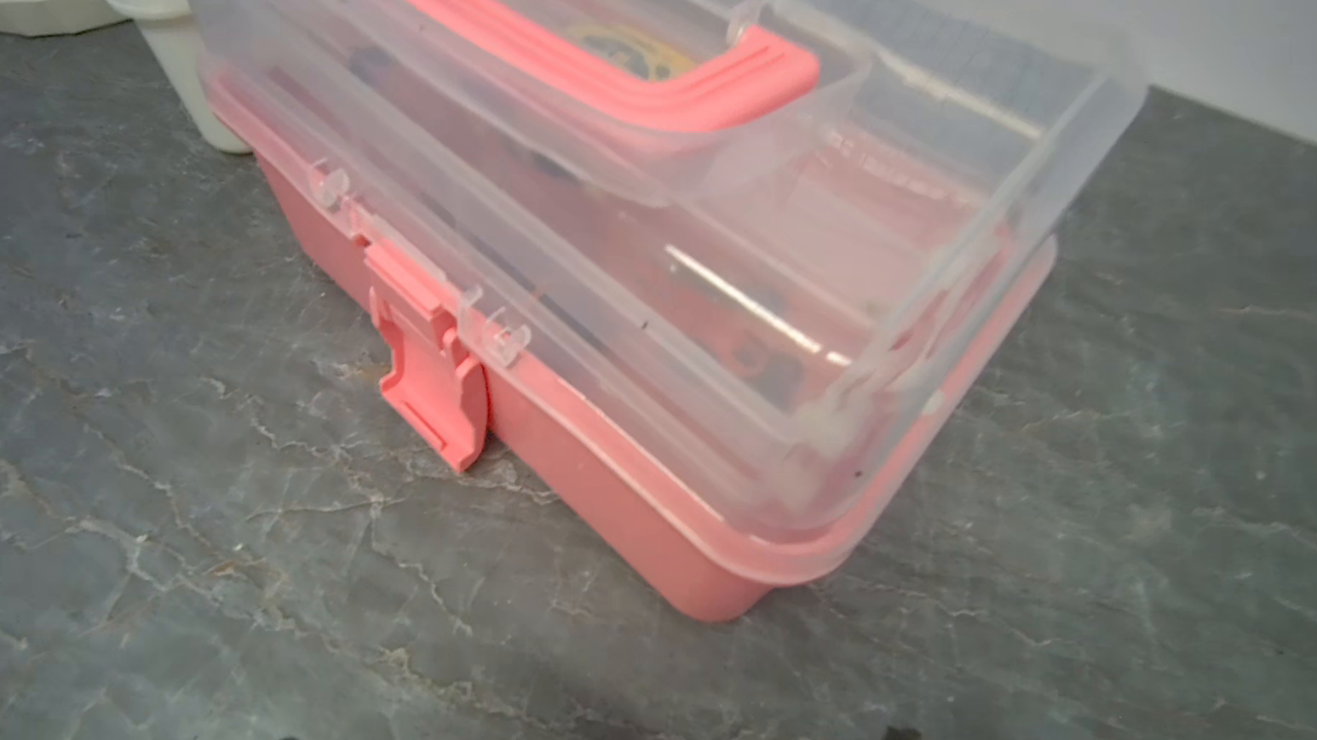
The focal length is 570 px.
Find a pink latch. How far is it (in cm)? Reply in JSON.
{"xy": [446, 426], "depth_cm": 21.9}
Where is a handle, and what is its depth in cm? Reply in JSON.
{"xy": [764, 71], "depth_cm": 13.3}
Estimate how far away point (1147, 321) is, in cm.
27.6
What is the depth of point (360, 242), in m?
0.184
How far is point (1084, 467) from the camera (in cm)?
23.4
